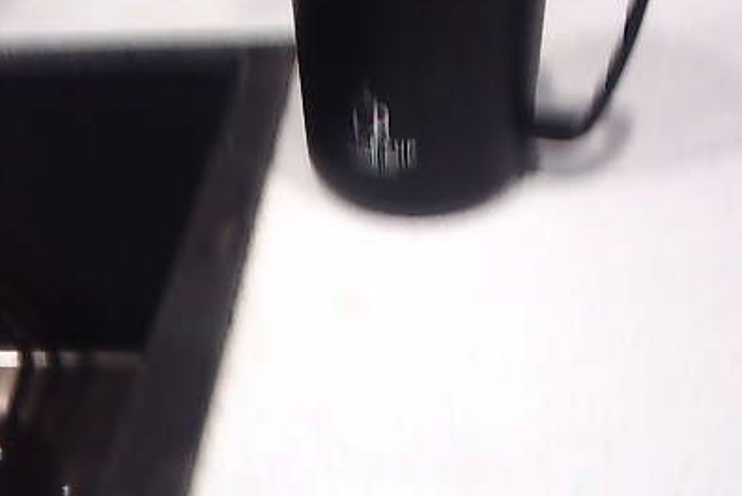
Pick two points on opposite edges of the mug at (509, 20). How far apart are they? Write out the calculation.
Real size: about 11.0 cm
Edge pixels: (294, 20), (643, 20)
Size in the image = 643 - 294 = 349 px
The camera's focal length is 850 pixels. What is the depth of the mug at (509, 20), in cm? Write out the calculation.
Depth = focal length * real size / size in the image = 850 * 11.0 / 349 = 26.8 cm
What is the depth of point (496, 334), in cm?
26.0
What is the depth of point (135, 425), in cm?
24.0
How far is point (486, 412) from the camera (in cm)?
23.8
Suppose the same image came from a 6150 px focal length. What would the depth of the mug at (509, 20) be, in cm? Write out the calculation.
Depth = focal length * real size / size in the image = 6150 * 11.0 / 349 = 193.8 cm
